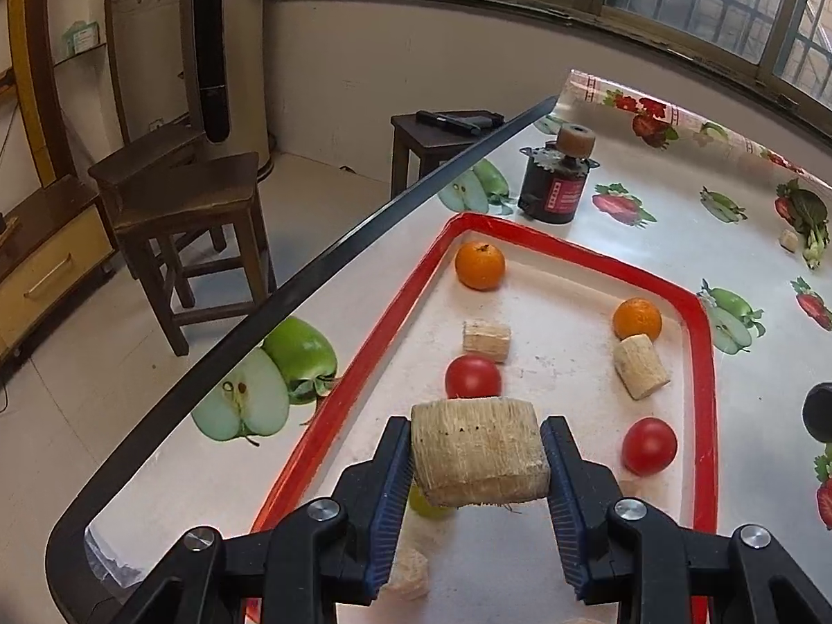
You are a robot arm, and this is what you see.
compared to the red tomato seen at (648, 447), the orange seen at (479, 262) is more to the left in this shot.
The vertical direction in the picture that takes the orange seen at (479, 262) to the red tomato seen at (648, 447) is down.
